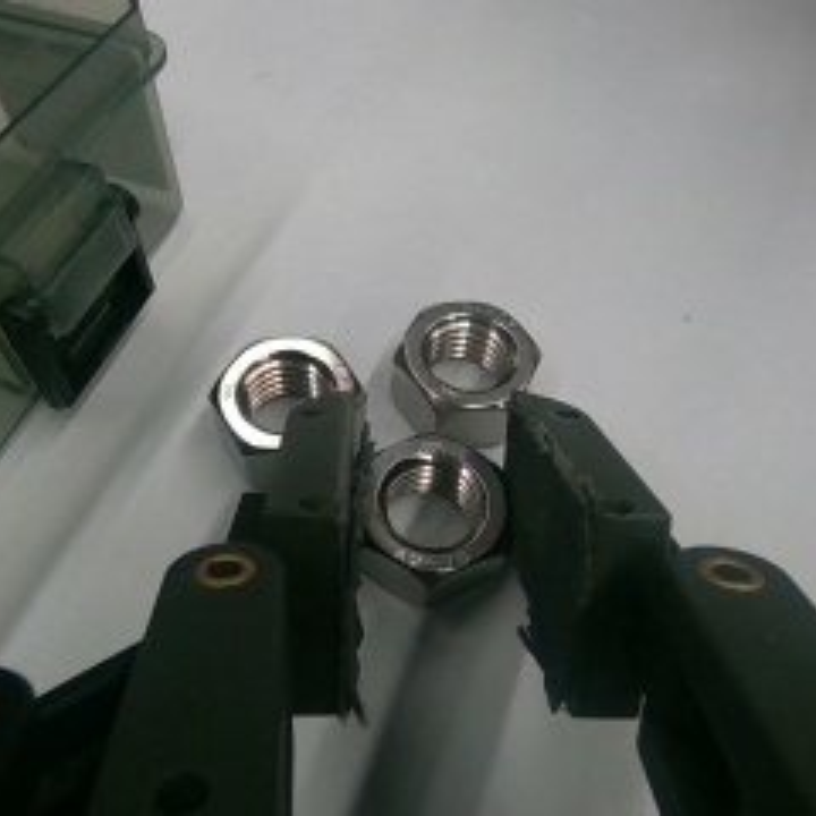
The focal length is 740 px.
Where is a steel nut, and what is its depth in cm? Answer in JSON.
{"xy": [294, 368], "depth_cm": 10.7}
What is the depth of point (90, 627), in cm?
10.4
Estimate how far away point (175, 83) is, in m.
0.172
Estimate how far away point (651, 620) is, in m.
0.063
